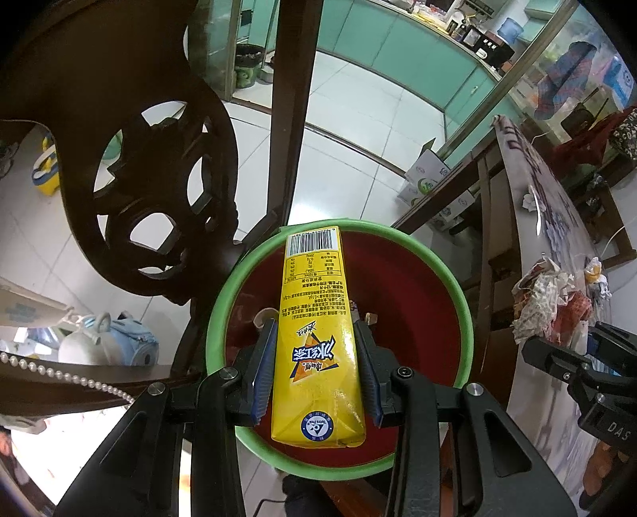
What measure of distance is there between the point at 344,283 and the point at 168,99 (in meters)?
0.158

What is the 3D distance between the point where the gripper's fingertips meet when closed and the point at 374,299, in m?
0.215

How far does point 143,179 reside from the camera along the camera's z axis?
0.124 meters

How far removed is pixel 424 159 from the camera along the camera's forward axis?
93.3cm

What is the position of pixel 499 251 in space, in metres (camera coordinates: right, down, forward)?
(0.285, -0.015, 0.295)

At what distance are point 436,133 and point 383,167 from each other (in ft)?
2.881

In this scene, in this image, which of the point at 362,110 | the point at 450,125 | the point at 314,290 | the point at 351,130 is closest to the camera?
the point at 314,290

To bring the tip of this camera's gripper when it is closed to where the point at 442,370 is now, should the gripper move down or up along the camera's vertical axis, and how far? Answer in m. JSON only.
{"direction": "down", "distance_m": 0.083}

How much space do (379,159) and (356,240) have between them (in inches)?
47.08

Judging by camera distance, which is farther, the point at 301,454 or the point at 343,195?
the point at 343,195

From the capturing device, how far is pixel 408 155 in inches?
53.36

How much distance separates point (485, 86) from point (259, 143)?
1.785 m

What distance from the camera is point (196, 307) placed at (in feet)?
0.932

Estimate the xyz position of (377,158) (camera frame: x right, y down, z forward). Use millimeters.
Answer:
(360, -577, 1253)

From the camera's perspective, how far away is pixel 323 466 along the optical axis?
145mm

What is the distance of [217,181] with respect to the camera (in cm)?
20.7

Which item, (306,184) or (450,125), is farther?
(450,125)

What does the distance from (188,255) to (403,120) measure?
1.871m

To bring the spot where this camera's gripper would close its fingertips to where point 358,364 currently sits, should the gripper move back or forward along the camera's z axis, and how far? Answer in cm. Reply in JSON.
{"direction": "back", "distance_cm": 3.6}

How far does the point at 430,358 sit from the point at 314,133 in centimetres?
126.4

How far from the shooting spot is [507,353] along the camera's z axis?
21.2 cm

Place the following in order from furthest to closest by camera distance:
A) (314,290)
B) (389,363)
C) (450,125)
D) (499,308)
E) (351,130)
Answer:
(450,125) > (351,130) > (499,308) > (314,290) > (389,363)

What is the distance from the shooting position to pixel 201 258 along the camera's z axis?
0.788 feet

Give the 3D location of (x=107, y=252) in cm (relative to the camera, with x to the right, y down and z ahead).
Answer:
(-13.4, -0.6, 11.7)

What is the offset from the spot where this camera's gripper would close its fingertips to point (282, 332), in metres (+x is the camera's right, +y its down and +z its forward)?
(-0.014, -0.002, -0.021)

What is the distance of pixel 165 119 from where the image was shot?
0.120 metres

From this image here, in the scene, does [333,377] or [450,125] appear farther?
[450,125]
